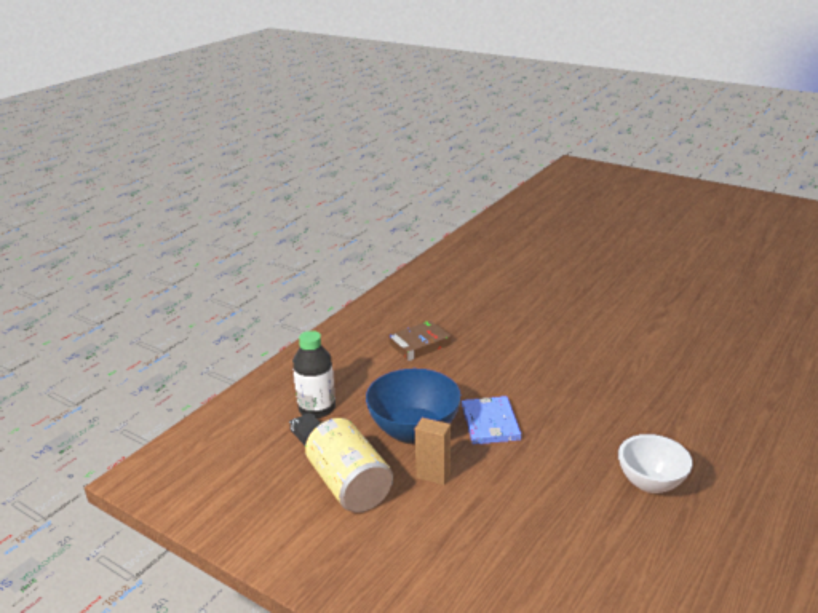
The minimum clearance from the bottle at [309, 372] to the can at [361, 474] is 10 cm.
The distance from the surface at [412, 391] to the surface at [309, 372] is 16 cm.
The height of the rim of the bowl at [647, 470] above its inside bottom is 4 cm.
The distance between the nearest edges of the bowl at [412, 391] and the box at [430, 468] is 2 cm.
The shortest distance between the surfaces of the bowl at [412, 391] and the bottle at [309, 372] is 6 cm.
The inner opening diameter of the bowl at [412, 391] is 13 cm.
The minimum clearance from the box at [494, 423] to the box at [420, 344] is 15 cm.
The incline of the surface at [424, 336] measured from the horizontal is 2 deg.
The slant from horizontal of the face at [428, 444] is 90 deg.
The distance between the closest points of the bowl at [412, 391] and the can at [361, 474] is 3 cm.
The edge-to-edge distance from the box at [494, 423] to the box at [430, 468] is 7 cm.
